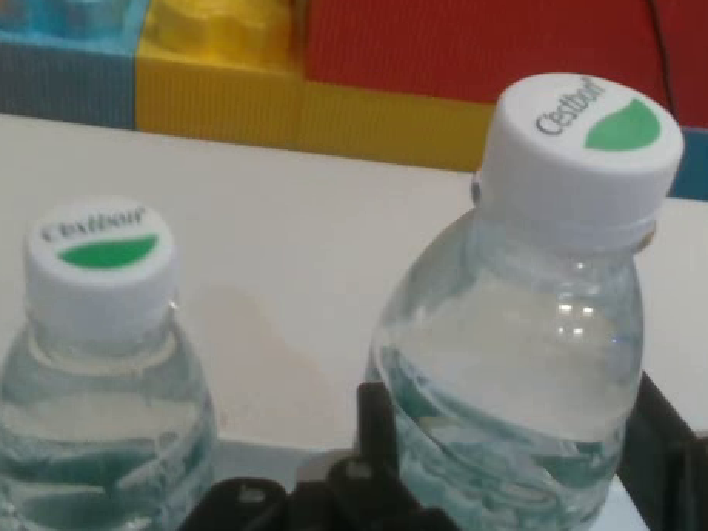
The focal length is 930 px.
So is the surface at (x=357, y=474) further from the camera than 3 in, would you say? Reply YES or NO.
YES
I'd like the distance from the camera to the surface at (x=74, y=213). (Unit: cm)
20.7 cm
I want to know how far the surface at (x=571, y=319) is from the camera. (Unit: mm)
167 mm
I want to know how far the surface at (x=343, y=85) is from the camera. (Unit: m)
0.841 m
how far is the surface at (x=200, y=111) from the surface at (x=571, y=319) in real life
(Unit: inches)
28.5 in
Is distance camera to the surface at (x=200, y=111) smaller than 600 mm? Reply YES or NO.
NO
